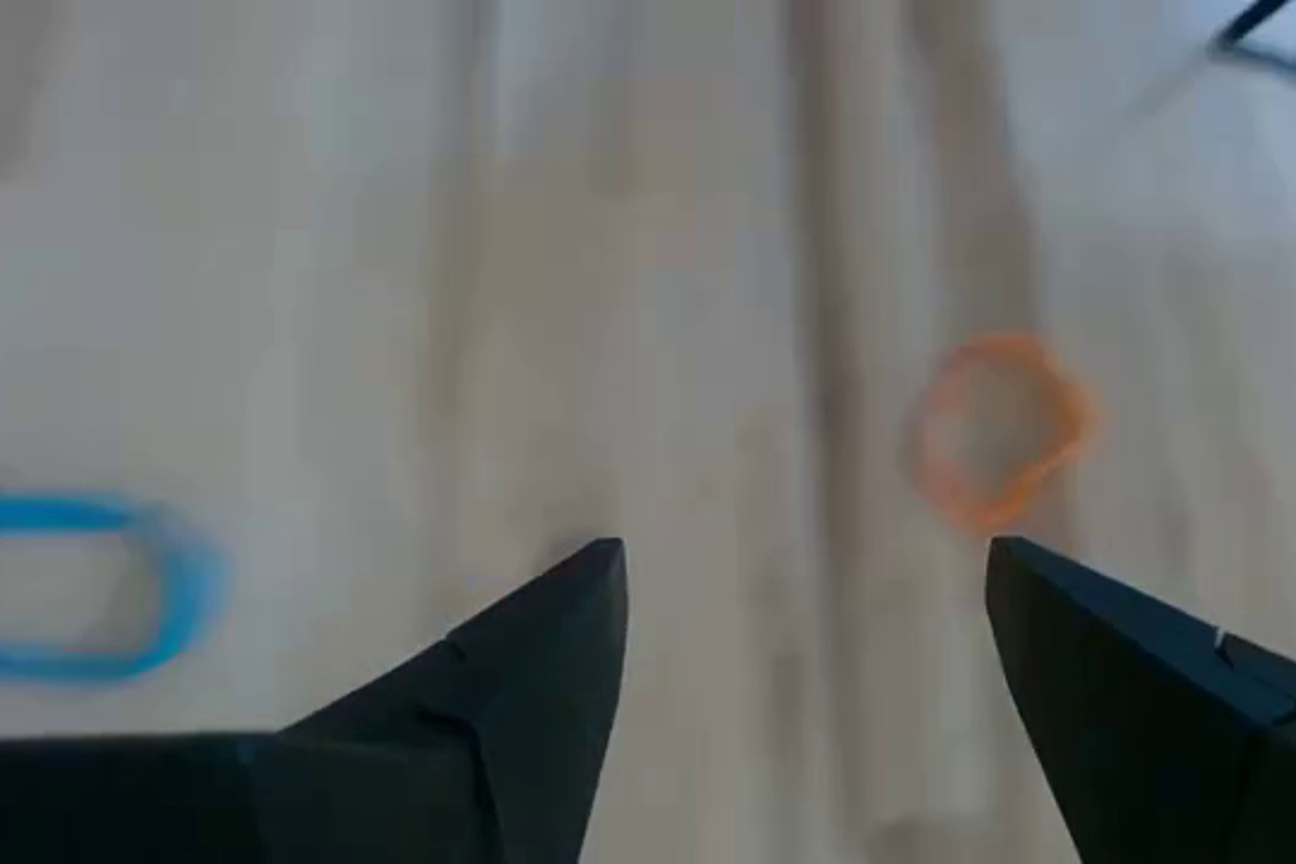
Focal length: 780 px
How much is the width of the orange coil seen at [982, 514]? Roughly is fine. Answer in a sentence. The width of the orange coil seen at [982, 514] is 0.05 m.
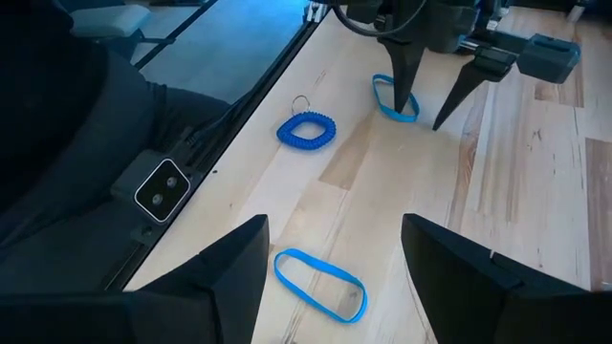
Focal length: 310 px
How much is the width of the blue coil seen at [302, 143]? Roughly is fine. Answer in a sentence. The width of the blue coil seen at [302, 143] is 0.05 m.
